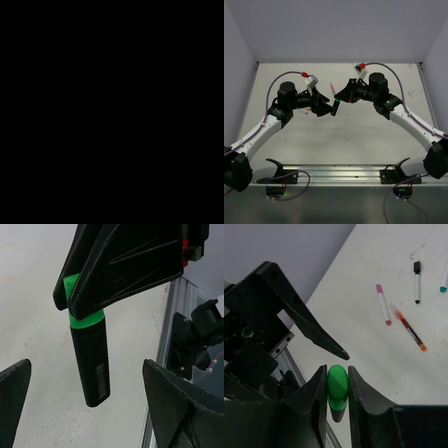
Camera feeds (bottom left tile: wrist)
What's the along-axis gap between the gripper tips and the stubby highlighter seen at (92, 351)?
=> Approximately 0.8 cm.
